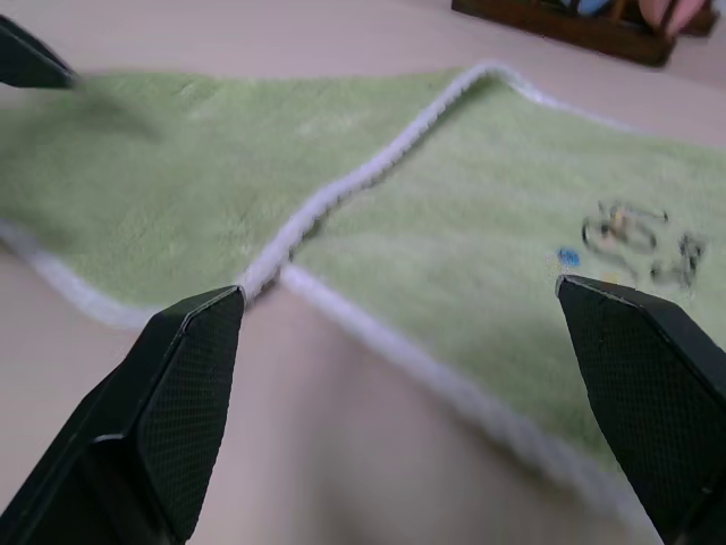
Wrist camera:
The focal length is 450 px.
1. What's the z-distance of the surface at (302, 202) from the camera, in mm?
217 mm
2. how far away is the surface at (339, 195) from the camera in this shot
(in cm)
22.1 cm
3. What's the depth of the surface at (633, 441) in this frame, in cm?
7.4 cm
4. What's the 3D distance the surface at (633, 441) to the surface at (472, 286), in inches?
4.2 in
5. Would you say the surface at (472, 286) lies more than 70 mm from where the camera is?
yep
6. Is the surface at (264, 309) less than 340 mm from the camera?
yep
